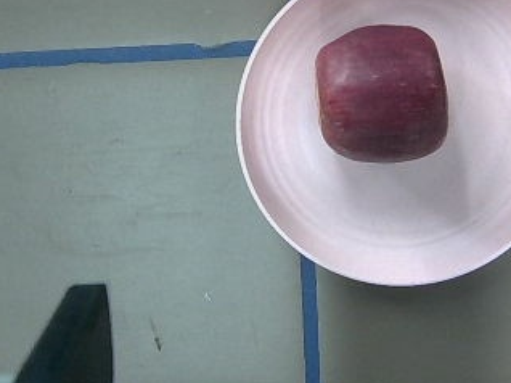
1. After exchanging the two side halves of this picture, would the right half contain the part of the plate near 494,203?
no
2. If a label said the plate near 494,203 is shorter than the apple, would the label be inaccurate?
yes
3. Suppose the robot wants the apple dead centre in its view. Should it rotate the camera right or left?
right
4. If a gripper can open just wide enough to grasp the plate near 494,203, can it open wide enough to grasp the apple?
yes
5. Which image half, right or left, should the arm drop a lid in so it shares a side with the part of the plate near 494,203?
right
